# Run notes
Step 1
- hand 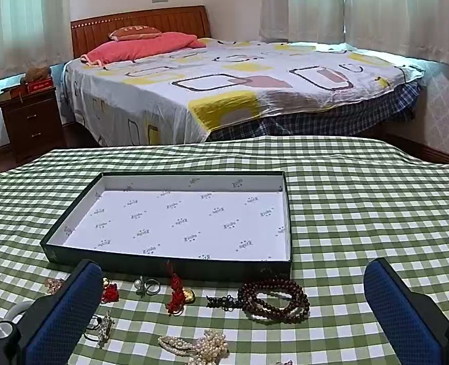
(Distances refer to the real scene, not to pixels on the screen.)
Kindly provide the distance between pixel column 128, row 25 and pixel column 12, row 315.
roughly 275.7 cm
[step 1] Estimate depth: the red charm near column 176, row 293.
roughly 33.2 cm
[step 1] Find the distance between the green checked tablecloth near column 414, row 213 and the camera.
roughly 43.6 cm
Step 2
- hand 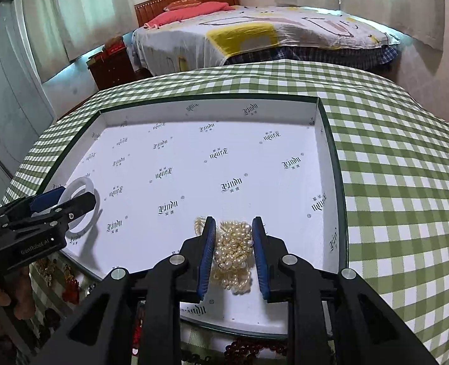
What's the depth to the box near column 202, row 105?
roughly 22.1 cm
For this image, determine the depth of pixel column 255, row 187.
roughly 16.4 cm
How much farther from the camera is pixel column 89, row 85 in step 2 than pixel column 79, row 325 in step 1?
166.7 cm
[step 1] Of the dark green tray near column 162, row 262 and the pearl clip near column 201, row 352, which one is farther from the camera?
the dark green tray
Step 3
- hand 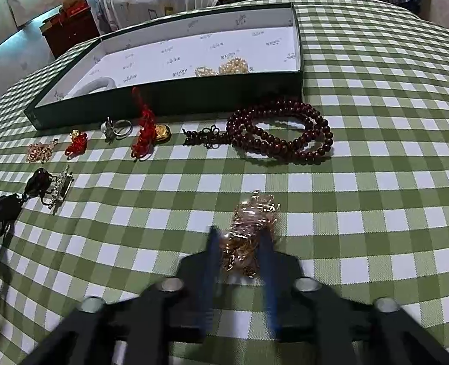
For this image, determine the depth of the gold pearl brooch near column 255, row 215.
roughly 13.5 cm
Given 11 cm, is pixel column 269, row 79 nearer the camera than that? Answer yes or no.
no
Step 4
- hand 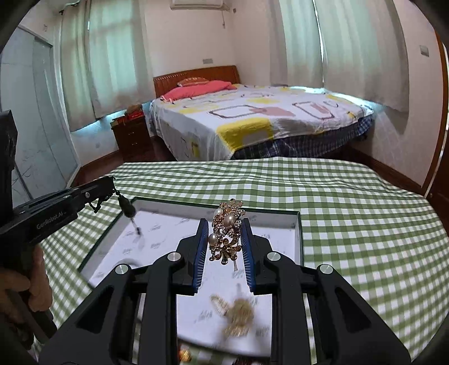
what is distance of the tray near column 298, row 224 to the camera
roughly 23.5 cm
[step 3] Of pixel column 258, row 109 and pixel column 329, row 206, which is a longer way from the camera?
pixel column 258, row 109
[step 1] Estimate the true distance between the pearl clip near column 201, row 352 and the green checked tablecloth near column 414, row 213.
roughly 38.1 cm
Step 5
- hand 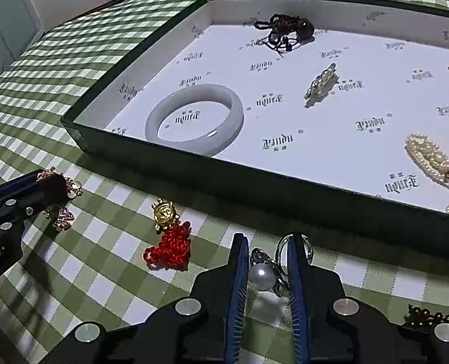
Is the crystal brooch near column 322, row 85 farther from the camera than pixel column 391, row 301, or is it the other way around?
the crystal brooch near column 322, row 85
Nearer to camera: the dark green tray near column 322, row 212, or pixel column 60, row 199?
the dark green tray near column 322, row 212
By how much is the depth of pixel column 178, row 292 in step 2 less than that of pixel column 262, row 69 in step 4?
195.9 cm
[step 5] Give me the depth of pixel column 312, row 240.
roughly 15.2 cm
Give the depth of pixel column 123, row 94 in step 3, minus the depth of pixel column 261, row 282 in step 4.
15.1 cm
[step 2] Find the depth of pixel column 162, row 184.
roughly 18.4 cm
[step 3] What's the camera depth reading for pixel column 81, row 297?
roughly 13.5 cm
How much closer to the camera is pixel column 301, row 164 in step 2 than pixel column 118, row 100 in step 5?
8.9 cm
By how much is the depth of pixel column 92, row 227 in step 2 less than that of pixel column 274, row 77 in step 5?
7.6 cm
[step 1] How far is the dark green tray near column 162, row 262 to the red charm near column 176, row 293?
roughly 4.1 cm
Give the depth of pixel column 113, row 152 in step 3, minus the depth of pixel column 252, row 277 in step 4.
14.5 cm
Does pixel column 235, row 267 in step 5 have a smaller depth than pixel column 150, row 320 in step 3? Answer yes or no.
no
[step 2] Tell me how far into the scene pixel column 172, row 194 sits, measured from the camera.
roughly 17.4 cm
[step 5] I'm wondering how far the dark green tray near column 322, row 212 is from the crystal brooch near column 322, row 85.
roughly 10.9 cm
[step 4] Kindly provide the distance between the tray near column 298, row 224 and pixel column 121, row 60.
roughly 264.5 cm
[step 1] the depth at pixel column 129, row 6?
roughly 248.7 cm
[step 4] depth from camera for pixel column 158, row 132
roughly 181.2 cm
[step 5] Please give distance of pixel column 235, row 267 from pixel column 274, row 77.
roughly 17.9 cm
